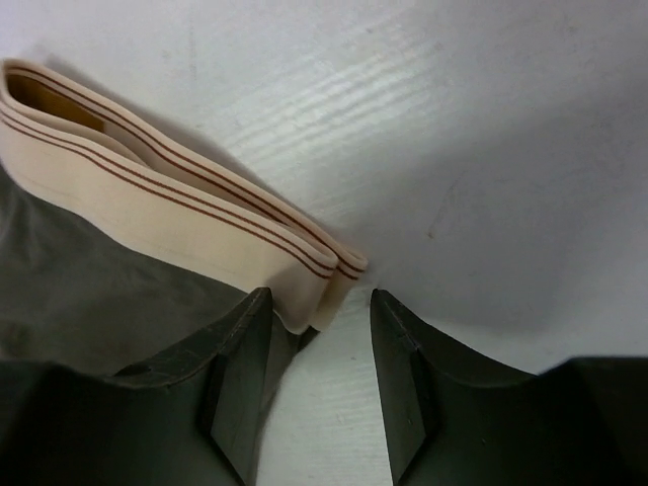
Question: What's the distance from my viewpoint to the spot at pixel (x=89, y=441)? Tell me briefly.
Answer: Around 0.039 m.

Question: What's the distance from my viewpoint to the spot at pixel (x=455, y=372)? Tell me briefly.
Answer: Around 0.072 m.

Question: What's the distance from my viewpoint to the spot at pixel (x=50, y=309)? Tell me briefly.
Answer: Around 0.197 m.

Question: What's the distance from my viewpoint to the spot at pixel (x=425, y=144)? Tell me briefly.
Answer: Around 0.124 m.

